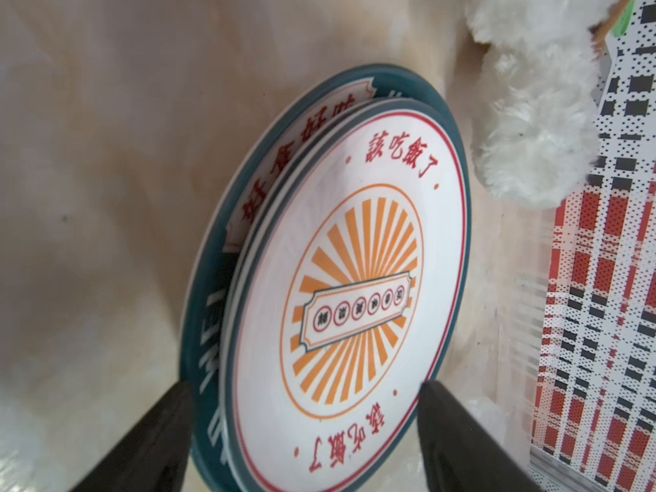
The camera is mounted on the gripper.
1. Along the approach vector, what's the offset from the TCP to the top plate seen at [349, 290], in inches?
2.6 in forward.
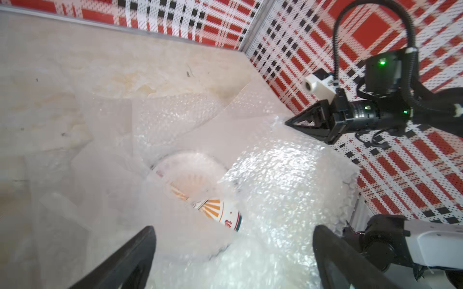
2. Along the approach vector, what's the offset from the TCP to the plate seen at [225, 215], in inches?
6.0 in forward.
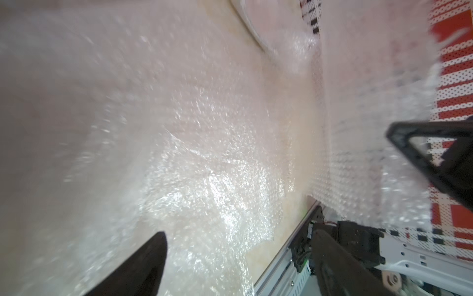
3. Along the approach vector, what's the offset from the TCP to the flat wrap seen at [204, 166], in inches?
5.4 in forward.
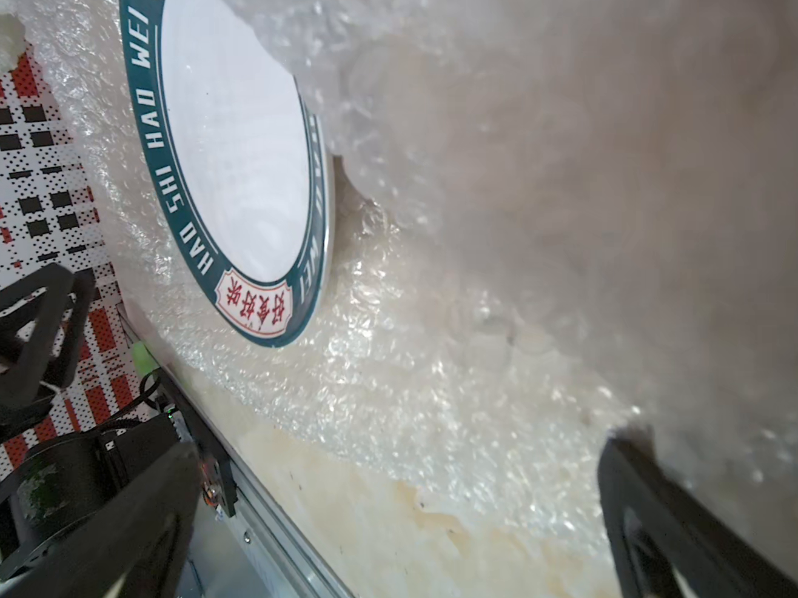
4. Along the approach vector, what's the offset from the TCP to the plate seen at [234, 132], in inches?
4.7 in forward.
